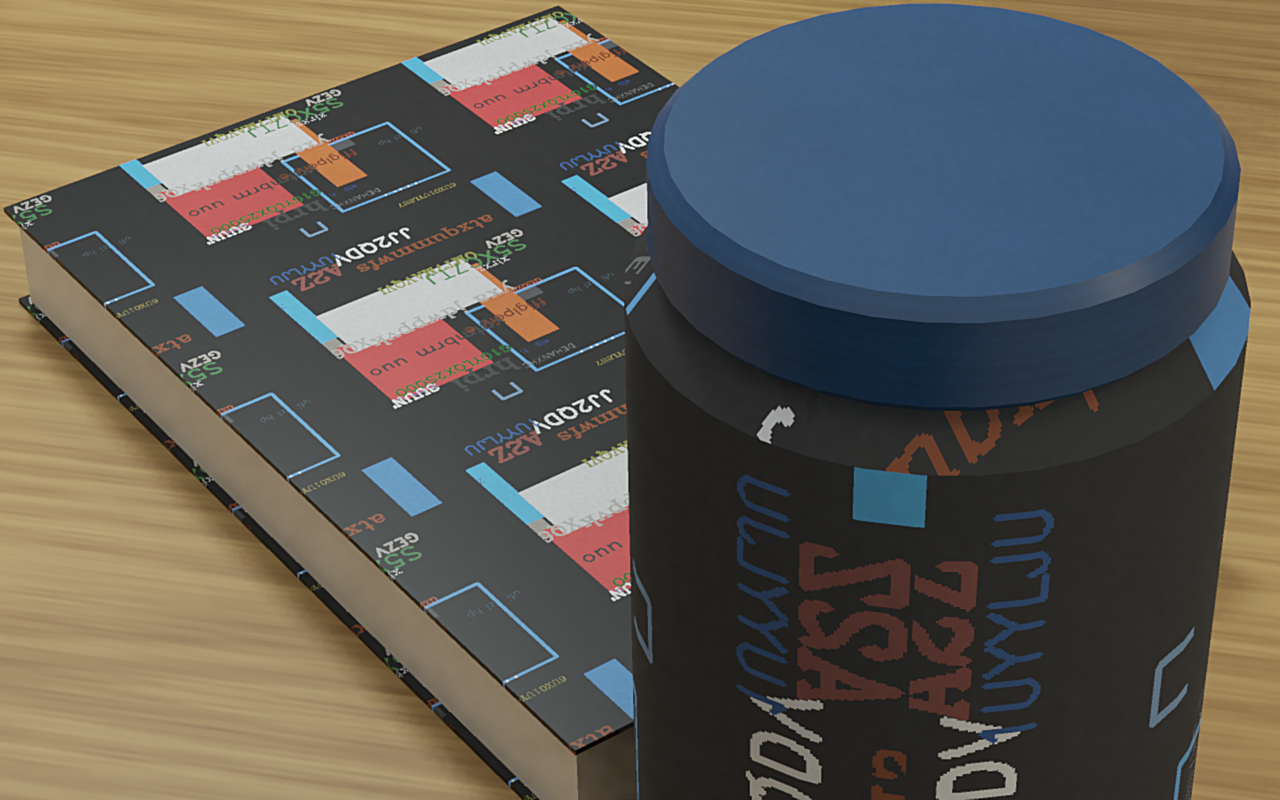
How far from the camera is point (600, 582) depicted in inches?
17.73

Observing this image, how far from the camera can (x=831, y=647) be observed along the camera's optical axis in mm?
349

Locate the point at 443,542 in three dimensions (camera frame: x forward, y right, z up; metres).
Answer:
(0.459, -0.029, -0.021)

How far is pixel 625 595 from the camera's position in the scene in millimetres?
448

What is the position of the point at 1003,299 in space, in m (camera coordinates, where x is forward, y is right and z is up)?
(0.323, 0.038, 0.011)

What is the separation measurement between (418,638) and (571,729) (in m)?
0.041

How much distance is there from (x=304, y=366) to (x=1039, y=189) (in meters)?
0.185

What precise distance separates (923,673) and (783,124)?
0.064 meters

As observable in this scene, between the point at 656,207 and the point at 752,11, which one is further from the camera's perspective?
the point at 752,11

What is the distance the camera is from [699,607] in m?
0.359

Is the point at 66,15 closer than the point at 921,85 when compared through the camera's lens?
No

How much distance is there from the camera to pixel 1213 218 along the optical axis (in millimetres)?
336

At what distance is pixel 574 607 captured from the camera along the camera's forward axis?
44.6 centimetres

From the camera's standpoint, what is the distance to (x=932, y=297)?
32.3 centimetres

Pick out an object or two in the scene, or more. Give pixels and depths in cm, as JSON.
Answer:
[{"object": "jar", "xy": [930, 414], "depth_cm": 33.2}]

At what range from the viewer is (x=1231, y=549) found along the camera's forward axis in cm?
48.6

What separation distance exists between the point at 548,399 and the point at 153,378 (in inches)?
2.74

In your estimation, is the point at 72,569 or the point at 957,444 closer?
the point at 957,444
